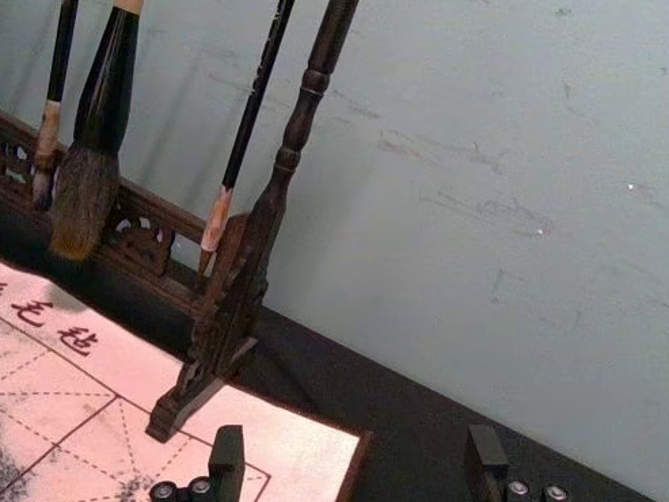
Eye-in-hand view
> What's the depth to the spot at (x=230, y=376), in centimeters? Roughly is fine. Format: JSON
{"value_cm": 34}
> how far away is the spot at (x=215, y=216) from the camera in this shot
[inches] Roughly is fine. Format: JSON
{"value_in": 11}
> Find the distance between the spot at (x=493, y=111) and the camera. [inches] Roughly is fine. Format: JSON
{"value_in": 14}
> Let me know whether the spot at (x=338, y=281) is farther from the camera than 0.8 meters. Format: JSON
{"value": false}
